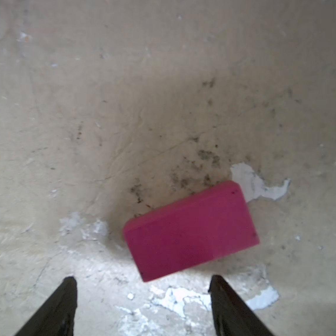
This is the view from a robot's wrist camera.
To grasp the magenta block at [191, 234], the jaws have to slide right.
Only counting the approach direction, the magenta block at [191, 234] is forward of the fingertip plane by 0.012 m.
